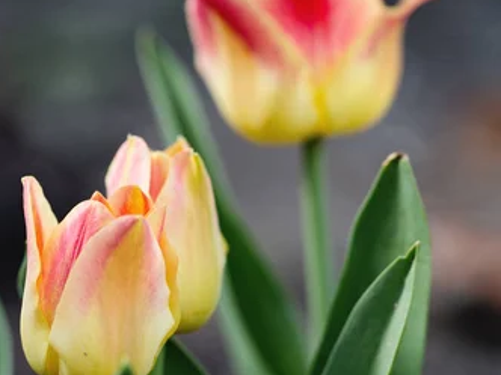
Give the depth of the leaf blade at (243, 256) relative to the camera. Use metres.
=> About 0.593 m.
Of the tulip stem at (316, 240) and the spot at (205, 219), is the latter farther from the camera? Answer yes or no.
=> No.
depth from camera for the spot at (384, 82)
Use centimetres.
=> About 55.2 cm.
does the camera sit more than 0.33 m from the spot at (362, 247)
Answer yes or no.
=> Yes.
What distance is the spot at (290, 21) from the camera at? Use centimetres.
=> About 54.1 cm.
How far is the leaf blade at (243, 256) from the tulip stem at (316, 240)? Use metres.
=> About 0.030 m.
